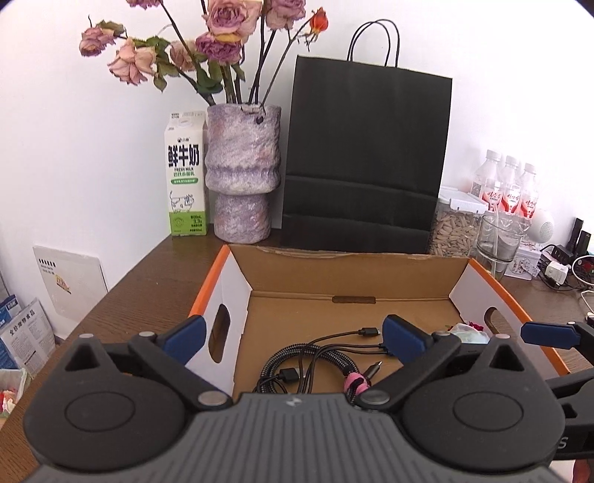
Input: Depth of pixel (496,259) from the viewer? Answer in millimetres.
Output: 384 millimetres.
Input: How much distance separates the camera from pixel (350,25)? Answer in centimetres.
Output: Maybe 38.8 centimetres.
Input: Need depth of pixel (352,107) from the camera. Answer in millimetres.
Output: It's roughly 374 millimetres from the lens.
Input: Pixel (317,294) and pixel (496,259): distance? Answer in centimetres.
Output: Looks like 32.2 centimetres.
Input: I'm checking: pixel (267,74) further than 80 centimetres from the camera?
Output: no
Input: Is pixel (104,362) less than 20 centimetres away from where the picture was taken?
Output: yes
